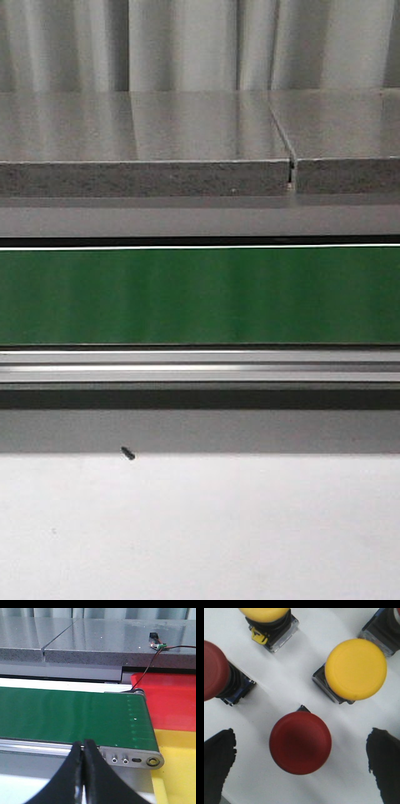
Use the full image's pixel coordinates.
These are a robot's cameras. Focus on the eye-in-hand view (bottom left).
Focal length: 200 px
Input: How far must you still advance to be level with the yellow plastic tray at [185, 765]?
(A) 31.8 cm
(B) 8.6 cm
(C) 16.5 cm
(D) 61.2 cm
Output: C
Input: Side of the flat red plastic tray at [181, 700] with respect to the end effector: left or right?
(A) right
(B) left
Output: A
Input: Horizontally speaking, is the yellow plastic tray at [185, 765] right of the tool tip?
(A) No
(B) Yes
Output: B
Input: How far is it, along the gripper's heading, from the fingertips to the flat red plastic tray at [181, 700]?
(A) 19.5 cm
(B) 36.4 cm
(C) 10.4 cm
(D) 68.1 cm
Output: B
